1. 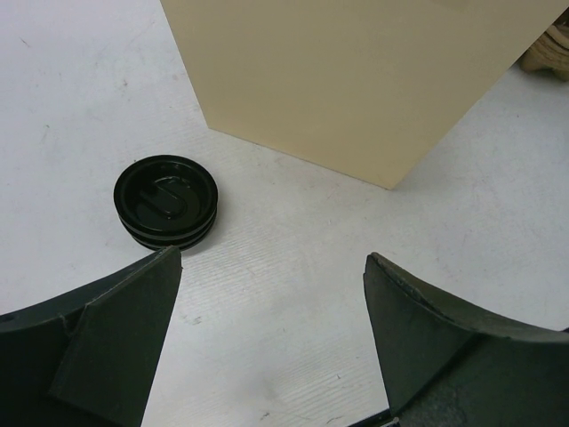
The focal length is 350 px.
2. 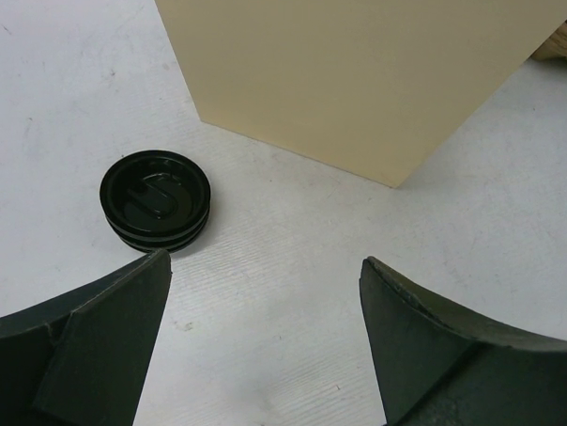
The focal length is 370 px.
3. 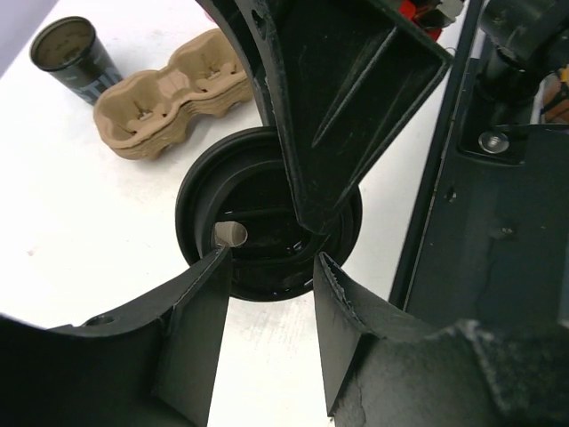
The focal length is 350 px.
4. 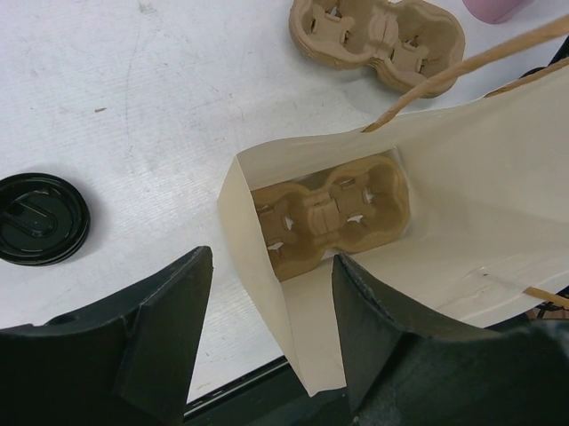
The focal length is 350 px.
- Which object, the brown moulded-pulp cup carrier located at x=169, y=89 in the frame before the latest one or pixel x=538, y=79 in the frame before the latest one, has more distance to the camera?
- The brown moulded-pulp cup carrier located at x=169, y=89 in the frame before the latest one.
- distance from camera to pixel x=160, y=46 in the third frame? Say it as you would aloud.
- Fifty-five centimetres.
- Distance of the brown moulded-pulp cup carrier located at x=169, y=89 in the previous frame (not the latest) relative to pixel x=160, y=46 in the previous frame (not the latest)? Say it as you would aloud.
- Eighteen centimetres.
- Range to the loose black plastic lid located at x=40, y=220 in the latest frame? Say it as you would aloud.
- Thirty-four centimetres.
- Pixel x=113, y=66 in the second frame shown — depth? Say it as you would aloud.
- Forty centimetres.
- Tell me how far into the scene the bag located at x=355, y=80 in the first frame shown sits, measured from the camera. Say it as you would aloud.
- Twenty-two centimetres.
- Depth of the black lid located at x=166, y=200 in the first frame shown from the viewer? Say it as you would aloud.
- Thirty-three centimetres.
